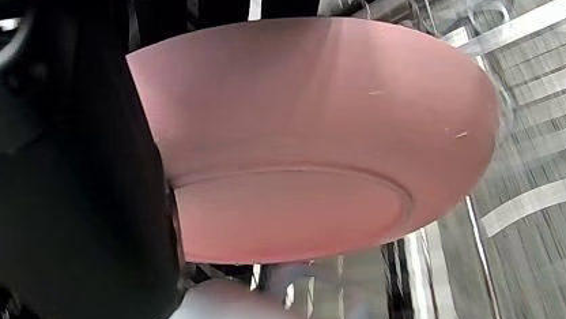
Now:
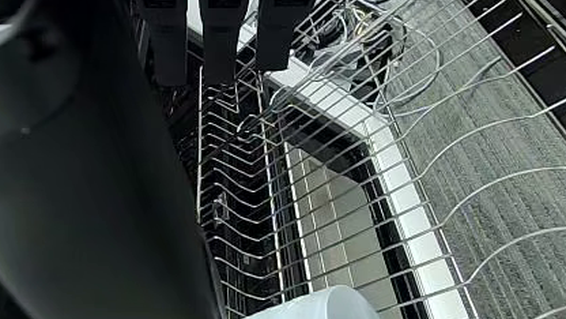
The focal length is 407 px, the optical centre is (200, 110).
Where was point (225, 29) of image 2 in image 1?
moved
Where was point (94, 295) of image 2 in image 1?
on the gripper
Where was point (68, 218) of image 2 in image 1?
on the gripper
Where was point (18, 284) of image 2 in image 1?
on the gripper
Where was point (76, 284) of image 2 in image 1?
on the gripper
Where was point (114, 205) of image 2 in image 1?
on the gripper
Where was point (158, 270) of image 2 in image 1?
on the gripper
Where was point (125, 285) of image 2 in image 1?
on the gripper
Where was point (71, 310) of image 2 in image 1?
on the gripper
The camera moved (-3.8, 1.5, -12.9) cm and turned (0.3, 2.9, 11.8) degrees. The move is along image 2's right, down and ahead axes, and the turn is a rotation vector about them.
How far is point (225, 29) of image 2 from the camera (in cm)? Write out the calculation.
Match in image 1: it moved, so can't triangulate
Depth ≈ 13.5 cm
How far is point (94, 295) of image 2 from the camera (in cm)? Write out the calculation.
Match in image 1: it moves with the camera, so can't triangulate
Depth ≈ 6.9 cm
